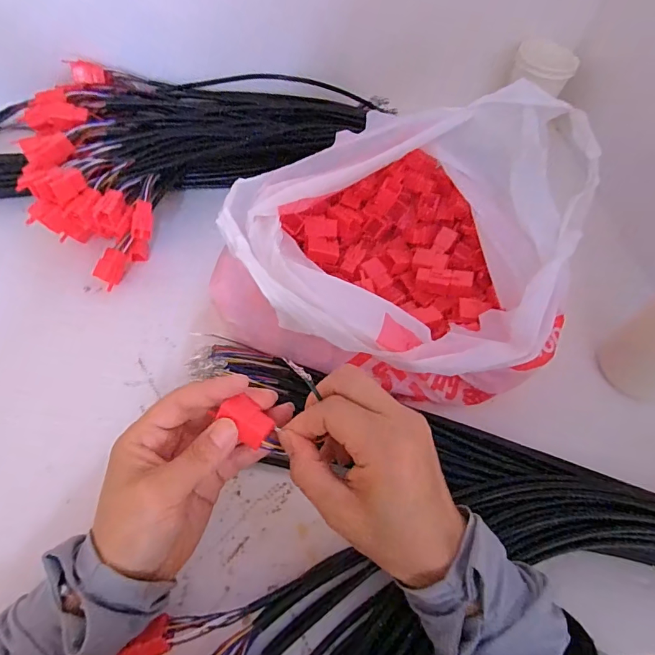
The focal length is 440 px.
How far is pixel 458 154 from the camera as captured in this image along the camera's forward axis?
40.4cm

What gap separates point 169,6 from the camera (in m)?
0.609

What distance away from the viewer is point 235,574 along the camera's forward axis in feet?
0.949

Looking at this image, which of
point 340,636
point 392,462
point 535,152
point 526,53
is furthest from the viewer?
point 526,53

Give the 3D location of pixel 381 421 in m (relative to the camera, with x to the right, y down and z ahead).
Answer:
(0.027, 0.047, 0.220)

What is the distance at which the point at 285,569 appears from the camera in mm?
291

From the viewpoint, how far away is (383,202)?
42.3 centimetres

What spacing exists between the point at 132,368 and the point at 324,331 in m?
0.172

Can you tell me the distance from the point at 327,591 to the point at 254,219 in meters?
0.270

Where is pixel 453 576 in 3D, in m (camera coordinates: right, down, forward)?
(0.063, 0.123, 0.218)

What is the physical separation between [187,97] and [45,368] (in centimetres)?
31.0

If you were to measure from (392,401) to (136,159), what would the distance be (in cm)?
34.5

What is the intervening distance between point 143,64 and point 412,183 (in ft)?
1.556

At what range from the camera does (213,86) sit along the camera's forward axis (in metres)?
0.491

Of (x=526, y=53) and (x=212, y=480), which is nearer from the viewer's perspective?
(x=212, y=480)

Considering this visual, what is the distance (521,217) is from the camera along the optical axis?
38.1 cm

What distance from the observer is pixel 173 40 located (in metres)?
0.630

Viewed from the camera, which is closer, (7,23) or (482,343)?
(482,343)

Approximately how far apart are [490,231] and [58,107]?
42.7 cm

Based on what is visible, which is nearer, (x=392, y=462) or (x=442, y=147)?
(x=392, y=462)

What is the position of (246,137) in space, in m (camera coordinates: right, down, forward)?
(-0.084, -0.197, 0.455)

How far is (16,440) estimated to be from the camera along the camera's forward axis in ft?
1.071

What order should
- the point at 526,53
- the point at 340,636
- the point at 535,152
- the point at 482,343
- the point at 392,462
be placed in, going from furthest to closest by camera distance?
the point at 526,53 → the point at 535,152 → the point at 482,343 → the point at 340,636 → the point at 392,462
